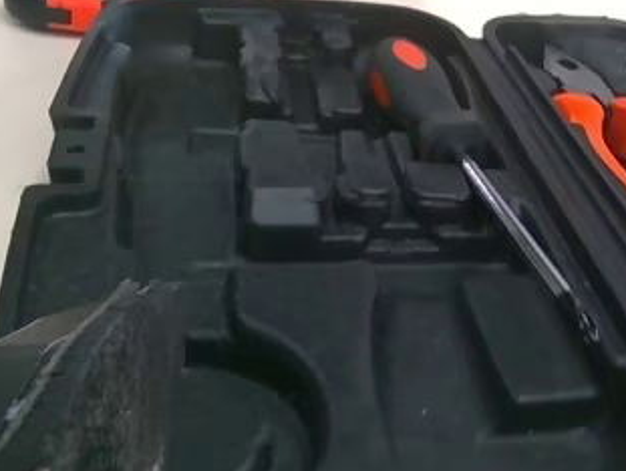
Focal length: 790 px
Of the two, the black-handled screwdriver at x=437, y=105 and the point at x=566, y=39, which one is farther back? The point at x=566, y=39
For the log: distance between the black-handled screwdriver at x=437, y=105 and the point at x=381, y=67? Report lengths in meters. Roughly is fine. About 0.03 meters
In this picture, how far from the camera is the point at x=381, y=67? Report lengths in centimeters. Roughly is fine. About 29 centimeters
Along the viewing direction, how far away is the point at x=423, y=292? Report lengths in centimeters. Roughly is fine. About 21 centimeters
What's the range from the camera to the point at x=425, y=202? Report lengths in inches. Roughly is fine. About 9 inches
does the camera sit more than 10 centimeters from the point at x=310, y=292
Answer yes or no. Yes
